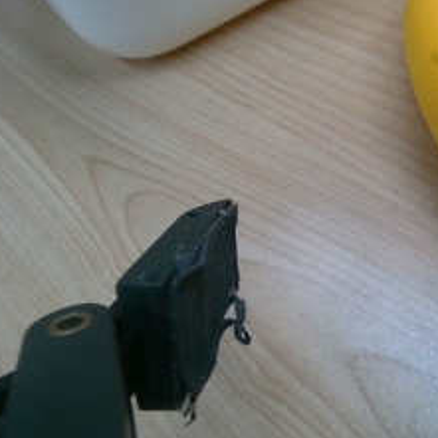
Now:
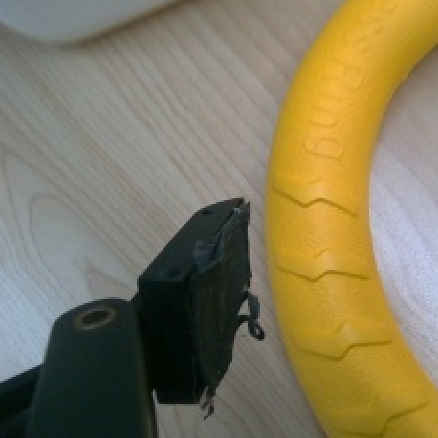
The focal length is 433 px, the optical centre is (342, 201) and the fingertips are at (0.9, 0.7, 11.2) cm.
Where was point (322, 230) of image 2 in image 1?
out of view
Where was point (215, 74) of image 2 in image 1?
[309, 53]
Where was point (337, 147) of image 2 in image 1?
out of view
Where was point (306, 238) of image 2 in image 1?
out of view
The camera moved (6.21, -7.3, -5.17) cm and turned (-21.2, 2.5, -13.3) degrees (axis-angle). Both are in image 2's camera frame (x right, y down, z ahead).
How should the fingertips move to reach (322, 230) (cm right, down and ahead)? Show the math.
In image 1: out of view, so can't triangulate
Estimated depth ≈ 14.8 cm
Right of the camera = (x − centre x) × depth / focal length = (322 − 342) × 14.8 / 433 = -0.7 cm
Down from the camera = (y − centre y) × depth / focal length = (230 − 201) × 14.8 / 433 = 1.0 cm
Offset = (right, down, depth) − fingertips = (-0.7, 1.0, 14.8) − (0.9, 0.7, 11.2) = (-1.6, 0.3, 3.6) cm
Between the fingers? no
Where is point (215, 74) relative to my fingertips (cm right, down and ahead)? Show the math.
In image 1: (309, 53)
Lens distortion: small
With the camera's turn undone = (309, 53) rotated by (21.2, -2.5, 13.3) degrees = (345, -170)
Parallax in y = -170 − 74 = -244 px
Pixels from centre = -170 − 201 = -371 px
Depth = (focal length × move down − pixels from centre × move ahead) / parallax = (433 × (-7.3) − (-371) × (-5.17)) / (-244) = (-3160.9 − 1918.07) / (-244) = -5078.97 / (-244) = 20.8 cm
Right of the camera = (x − centre x) × depth / focal length = (215 − 342) × 20.8 / 433 = -6.1 cm
Down from the camera = (y − centre y) × depth / focal length = (74 − 201) × 20.8 / 433 = -6.1 cm
Offset = (right, down, depth) − fingertips = (-6.1, -6.1, 20.8) − (0.9, 0.7, 11.2) = (-7.0, -6.8, 9.6) cm
Between the fingers? no
